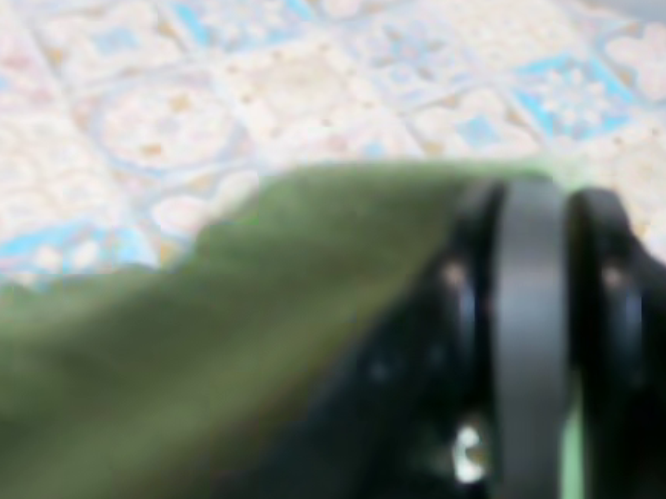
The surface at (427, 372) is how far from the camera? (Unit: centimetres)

8.4 cm

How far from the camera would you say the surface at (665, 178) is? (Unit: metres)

0.556 m

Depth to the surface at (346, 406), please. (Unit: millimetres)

80 mm

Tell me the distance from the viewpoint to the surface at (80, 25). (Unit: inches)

24.4 in

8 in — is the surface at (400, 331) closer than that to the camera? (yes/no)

Yes

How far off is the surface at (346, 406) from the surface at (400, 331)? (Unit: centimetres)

1.2 cm

